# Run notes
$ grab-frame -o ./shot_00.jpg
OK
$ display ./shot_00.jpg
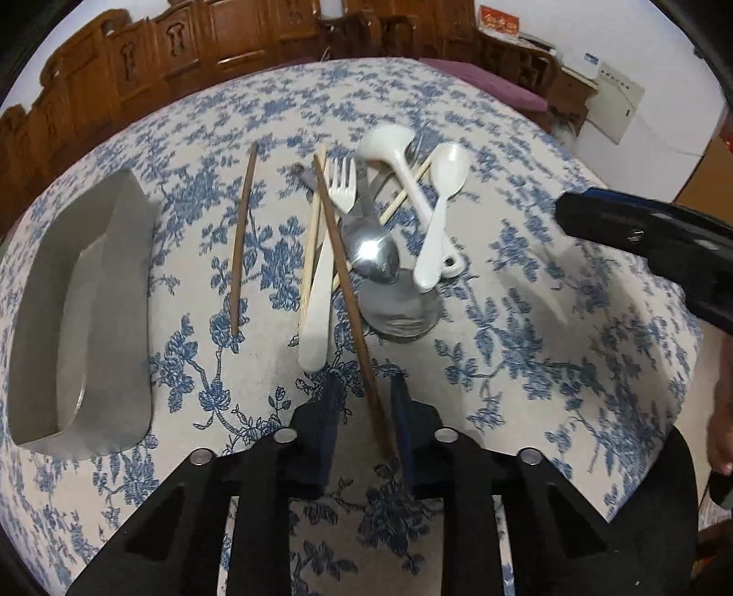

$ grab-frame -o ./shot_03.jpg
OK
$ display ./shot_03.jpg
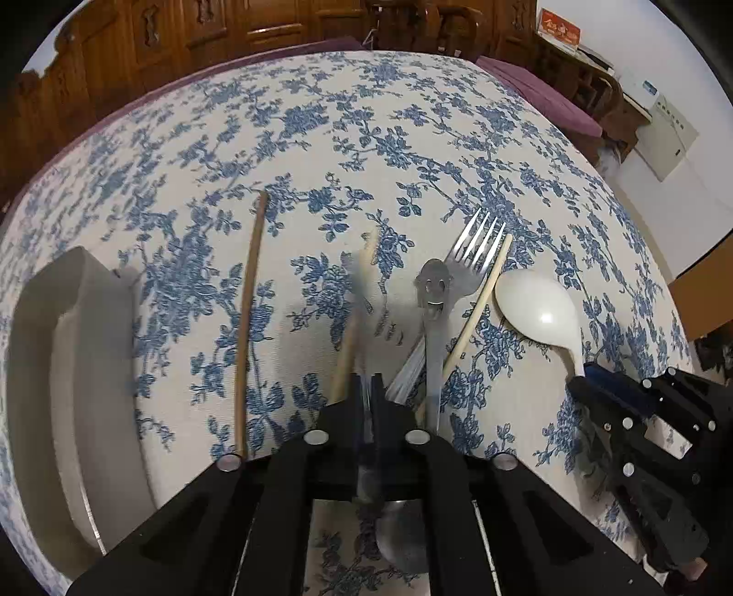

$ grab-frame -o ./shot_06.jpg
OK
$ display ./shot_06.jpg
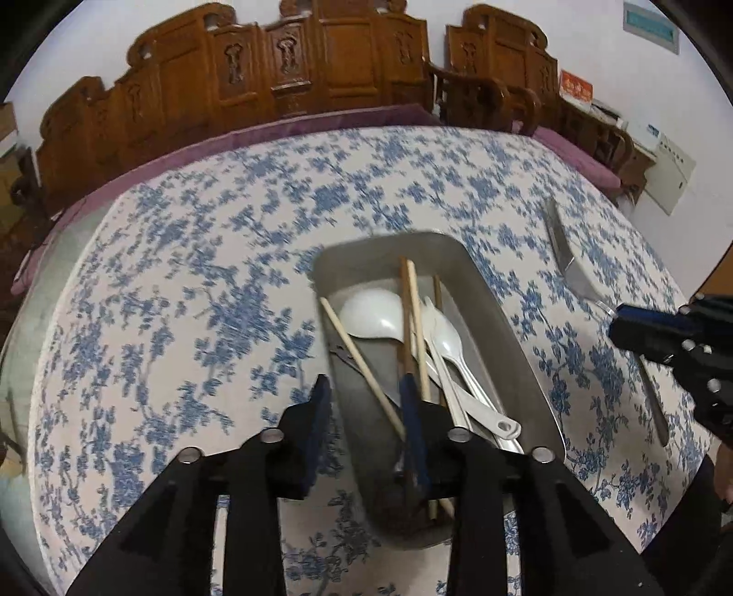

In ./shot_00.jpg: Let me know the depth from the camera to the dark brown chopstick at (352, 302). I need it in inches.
5.8 inches
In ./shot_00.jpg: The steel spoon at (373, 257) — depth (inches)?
6.5 inches
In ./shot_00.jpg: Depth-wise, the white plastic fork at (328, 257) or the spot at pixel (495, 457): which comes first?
the spot at pixel (495, 457)
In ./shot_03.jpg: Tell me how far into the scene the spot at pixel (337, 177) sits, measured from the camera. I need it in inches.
7.6 inches
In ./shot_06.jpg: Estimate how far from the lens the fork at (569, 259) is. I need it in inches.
4.6 inches
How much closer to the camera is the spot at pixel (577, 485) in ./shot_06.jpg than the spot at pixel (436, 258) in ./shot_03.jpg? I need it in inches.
4.8 inches
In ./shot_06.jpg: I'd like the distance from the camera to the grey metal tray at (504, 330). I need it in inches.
7.0 inches
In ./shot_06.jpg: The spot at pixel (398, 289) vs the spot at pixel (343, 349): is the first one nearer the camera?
no
